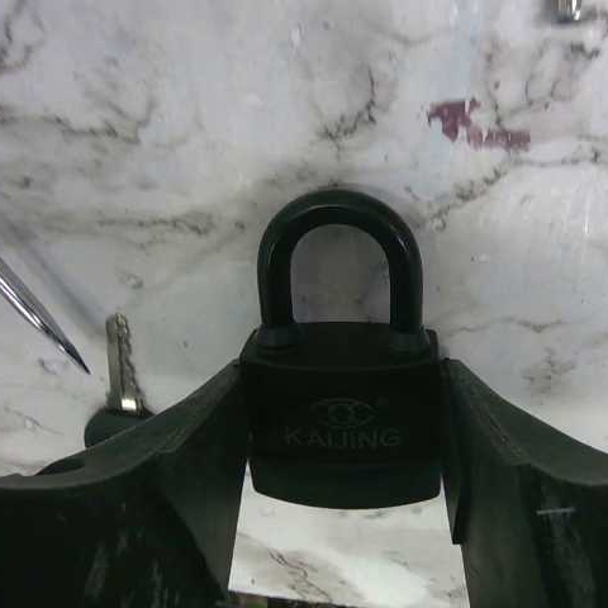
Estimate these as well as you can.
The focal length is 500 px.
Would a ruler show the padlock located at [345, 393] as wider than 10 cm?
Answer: No
